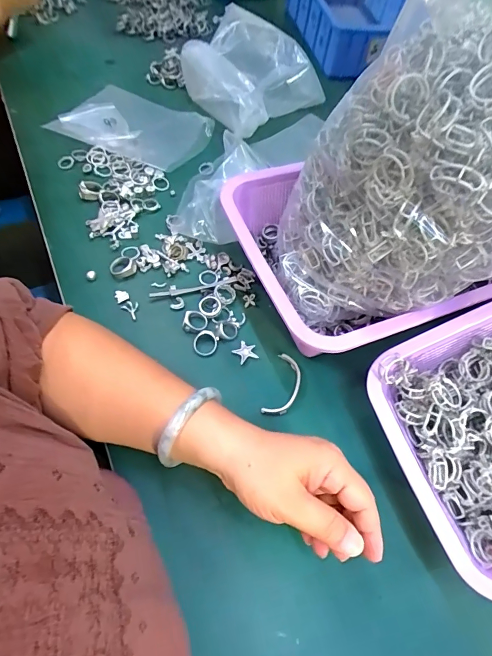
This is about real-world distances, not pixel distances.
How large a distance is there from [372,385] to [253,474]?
143 mm

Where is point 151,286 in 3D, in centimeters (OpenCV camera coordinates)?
(-10.1, -4.5, 42.4)

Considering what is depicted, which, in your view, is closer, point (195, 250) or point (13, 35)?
point (195, 250)

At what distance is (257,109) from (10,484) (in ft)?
1.656

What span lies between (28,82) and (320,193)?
0.532 m

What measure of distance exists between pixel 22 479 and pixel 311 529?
17.1 cm

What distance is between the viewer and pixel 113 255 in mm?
439

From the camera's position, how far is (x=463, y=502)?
0.993 feet

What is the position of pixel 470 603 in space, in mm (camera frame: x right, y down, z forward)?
(177, 217, 310)

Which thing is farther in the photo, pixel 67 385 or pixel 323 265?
pixel 323 265

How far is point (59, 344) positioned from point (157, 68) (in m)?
0.528

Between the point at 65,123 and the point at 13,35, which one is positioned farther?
the point at 13,35

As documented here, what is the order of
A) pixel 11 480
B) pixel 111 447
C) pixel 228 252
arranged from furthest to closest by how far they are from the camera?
1. pixel 228 252
2. pixel 111 447
3. pixel 11 480

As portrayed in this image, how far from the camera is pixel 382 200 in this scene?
0.266 m

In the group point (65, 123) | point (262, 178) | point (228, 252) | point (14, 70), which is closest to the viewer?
point (262, 178)

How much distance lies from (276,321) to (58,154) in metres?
0.364

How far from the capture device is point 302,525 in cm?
25.0

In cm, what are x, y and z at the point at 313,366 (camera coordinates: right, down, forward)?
(6.8, 3.9, 39.7)

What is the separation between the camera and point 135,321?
1.327ft

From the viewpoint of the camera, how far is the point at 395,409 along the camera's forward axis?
1.118 ft

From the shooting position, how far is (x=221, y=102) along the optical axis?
1.907ft

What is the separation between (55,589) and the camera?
188mm

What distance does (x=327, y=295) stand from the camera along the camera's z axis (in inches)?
14.07
